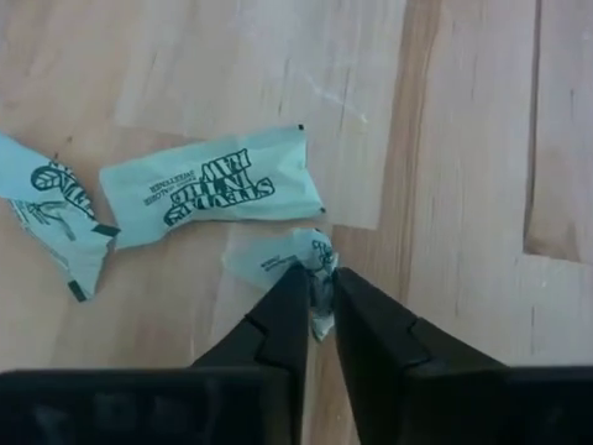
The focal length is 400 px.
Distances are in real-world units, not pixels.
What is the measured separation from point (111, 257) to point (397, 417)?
9.0 centimetres

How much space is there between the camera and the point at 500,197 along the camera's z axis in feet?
0.401

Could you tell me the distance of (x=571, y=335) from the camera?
4.51 inches

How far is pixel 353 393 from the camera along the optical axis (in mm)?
90

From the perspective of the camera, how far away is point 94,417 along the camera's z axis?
0.117 feet

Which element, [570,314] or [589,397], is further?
[570,314]

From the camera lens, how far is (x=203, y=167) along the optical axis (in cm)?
12.1

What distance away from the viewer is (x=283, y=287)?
0.298ft

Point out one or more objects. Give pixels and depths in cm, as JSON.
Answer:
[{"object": "small crumpled packet", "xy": [283, 255], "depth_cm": 11.4}]

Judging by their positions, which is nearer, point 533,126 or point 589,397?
point 589,397

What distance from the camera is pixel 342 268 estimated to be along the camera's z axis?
10.6cm

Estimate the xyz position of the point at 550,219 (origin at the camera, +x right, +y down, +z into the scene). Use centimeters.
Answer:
(7.6, -0.1, 12.1)

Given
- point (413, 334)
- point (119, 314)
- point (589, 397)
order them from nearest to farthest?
point (589, 397) → point (413, 334) → point (119, 314)

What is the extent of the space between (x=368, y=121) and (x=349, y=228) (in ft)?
0.113

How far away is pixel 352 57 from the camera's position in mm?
131

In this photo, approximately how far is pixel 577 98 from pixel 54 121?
0.544 ft

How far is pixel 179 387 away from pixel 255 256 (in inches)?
3.27

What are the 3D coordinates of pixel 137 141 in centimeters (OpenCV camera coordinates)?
(-4.9, -2.5, 12.4)
